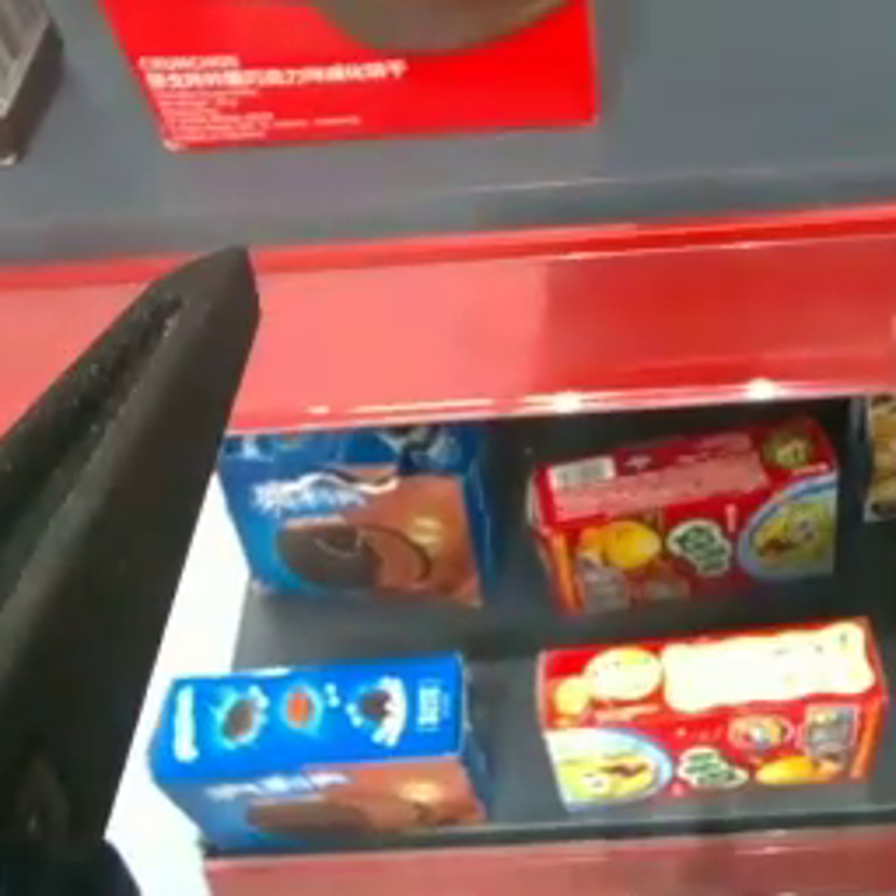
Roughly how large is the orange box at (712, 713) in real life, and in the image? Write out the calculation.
Physical size ≈ 14.5 cm
Edge pixels: (543, 731), (884, 696)
Size in the image = √((884 − 543)² + (731 − 696)²) = 343 px
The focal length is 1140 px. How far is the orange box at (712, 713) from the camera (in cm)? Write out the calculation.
Depth = focal length × physical size ÷ size in the image = 1140 × 14.5 ÷ 343 = 48.2 cm
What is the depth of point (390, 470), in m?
0.539
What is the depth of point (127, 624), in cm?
9.4
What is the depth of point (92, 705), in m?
0.088
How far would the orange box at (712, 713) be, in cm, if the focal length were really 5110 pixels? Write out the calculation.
Depth = focal length × physical size ÷ size in the image = 5110 × 14.5 ÷ 343 = 216.0 cm
